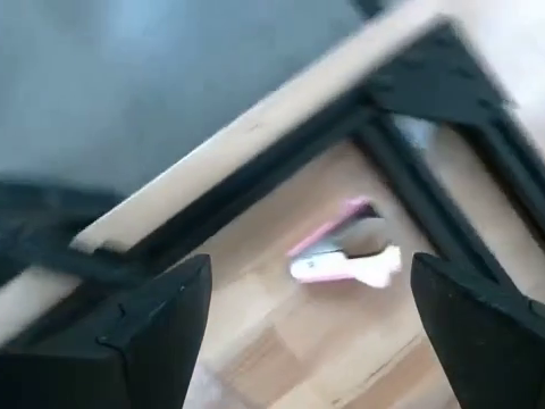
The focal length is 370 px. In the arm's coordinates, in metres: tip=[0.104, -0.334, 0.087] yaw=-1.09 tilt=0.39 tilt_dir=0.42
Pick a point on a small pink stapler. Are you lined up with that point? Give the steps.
Small pink stapler: at (344, 252)
Going straight down, the gripper lands at: (297, 242)
Gap right in the picture ~ 0.026 m
Gap up in the picture ~ -0.004 m
Picture right, in the arm's axes = (cos(yaw), sin(yaw)) = (cos(-1.09), sin(-1.09)) = (0.462, -0.887)
Picture up, in the arm's axes = (-sin(yaw), cos(yaw)) = (0.887, 0.462)
Move = gap right * picture right + gap up * picture up = 0.026 * (0.462, -0.887) + (-0.004) * (0.887, 0.462) = (0.008, -0.025) m
Goal = tip + move = (0.104, -0.334) + (0.008, -0.025) = (0.112, -0.359) m
Length of the move = sqrt(0.008**2 + (-0.025)**2) = 0.026 m
Lined up (within 0.02 m)? 0.026 >= 0.02, so no
